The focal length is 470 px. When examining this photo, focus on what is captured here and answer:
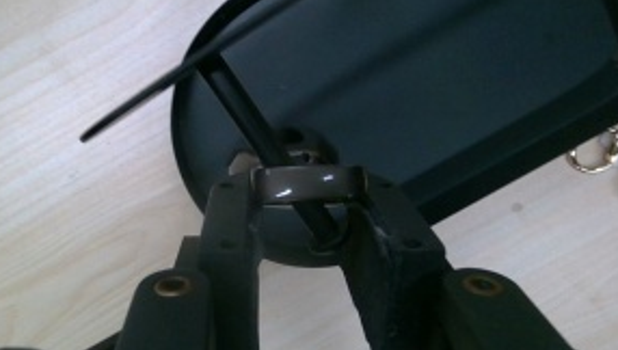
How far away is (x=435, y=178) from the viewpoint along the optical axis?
28.1 cm

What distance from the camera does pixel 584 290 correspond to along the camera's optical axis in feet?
1.020

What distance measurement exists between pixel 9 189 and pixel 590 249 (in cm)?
34.9

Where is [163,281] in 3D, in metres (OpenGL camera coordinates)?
(-0.022, -0.016, -0.070)

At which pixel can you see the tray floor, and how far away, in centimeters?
(469, 39), 26.7 centimeters

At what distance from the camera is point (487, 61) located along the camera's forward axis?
0.889ft

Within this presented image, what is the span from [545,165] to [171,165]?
0.217m

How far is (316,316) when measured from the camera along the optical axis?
0.291m

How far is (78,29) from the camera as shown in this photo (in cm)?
23.9

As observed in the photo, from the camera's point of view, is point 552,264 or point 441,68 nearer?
point 441,68

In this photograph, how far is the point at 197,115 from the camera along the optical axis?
0.830 ft

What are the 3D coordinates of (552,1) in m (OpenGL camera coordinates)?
(0.130, 0.094, -0.269)

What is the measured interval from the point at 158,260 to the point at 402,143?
158mm

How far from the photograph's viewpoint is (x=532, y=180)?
0.292 metres

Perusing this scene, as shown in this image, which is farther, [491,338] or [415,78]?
[415,78]

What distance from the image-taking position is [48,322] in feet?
0.881

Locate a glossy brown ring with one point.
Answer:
(305, 182)

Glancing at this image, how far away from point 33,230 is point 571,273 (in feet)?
1.073

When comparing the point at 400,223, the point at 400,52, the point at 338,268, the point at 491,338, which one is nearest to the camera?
the point at 491,338
